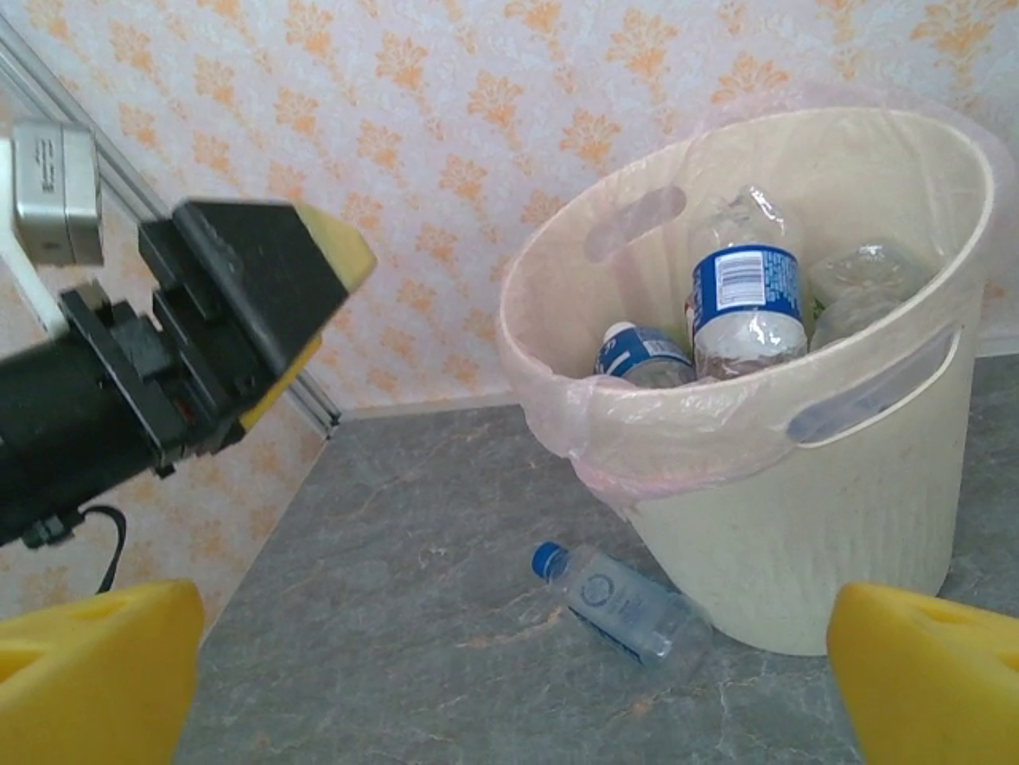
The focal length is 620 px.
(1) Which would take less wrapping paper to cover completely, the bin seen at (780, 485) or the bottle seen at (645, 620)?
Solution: The bottle
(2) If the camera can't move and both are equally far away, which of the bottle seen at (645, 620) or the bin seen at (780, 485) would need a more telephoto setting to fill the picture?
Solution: The bottle
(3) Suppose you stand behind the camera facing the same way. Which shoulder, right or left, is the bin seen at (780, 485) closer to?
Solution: Right
